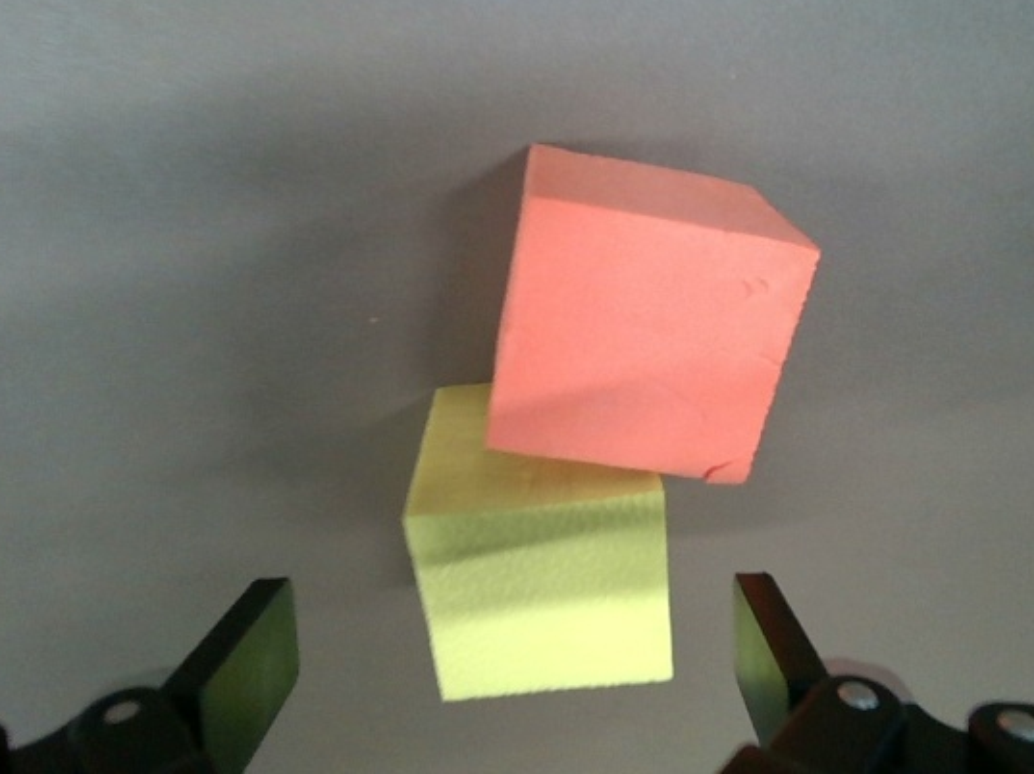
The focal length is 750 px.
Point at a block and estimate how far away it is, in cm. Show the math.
Position in the image: (536, 553)
Edges: (408, 547), (663, 524)
Span in the image = sqrt((663 - 408)^2 + (547 - 524)^2) = 256 px
Physical span: about 5.9 cm
Depth = focal length * physical span / span in the image = 750 * 5.9 / 256 = 17.3 cm
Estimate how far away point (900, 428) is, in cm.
23.6
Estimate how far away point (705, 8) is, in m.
0.19
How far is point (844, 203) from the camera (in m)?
0.21
